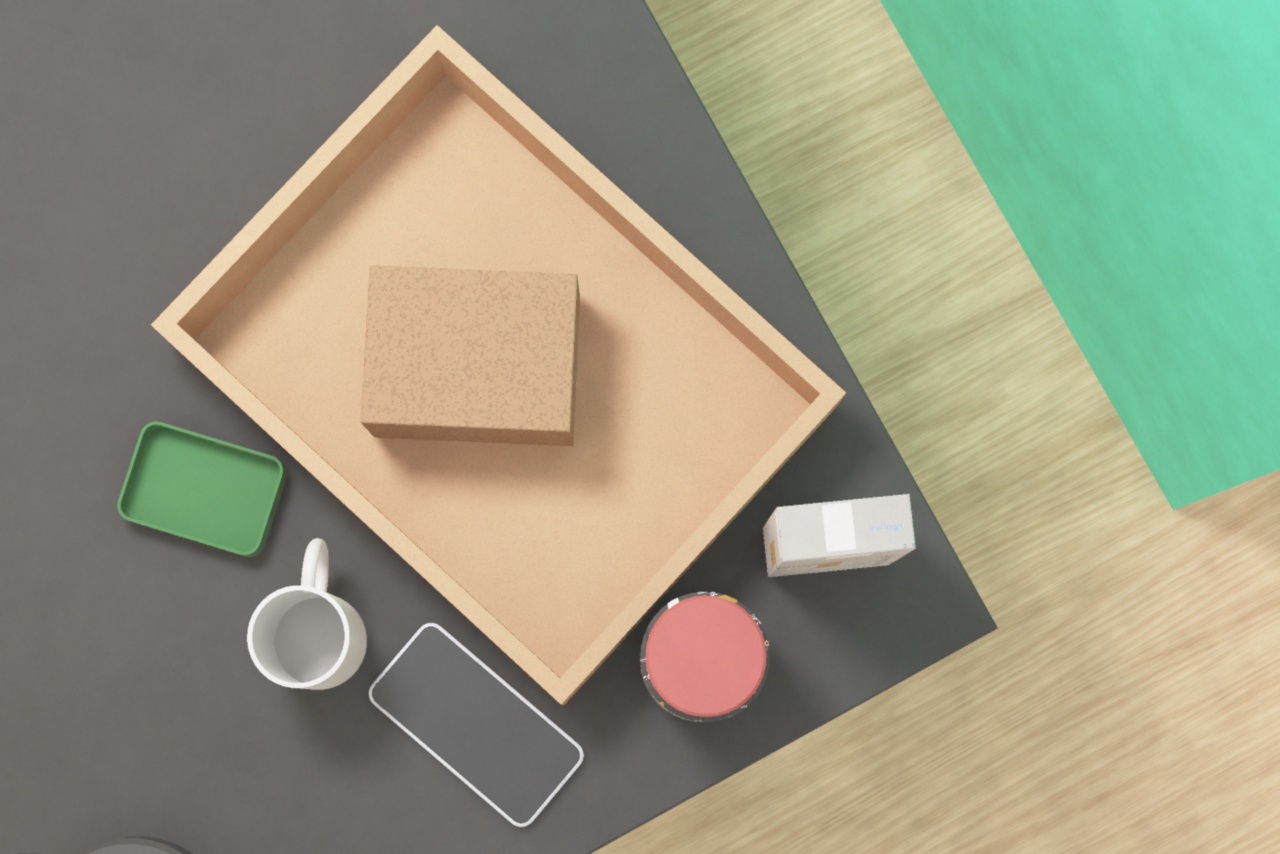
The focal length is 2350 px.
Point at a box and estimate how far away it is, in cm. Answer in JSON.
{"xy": [471, 355], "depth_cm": 166.6}
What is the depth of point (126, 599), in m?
1.737
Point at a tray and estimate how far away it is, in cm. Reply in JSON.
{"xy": [202, 489], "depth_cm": 174.4}
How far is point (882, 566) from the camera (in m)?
1.742
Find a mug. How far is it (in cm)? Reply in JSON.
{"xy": [307, 631], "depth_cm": 173.0}
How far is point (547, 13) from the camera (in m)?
1.793
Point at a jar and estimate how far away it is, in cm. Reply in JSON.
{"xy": [704, 657], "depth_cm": 160.9}
